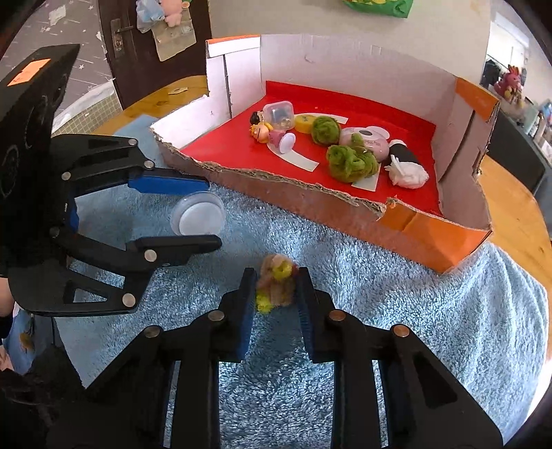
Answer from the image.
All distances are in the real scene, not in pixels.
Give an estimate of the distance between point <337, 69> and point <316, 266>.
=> 24.5 cm.
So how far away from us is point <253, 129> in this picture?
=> 19.7 cm.
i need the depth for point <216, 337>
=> 6.8 cm.
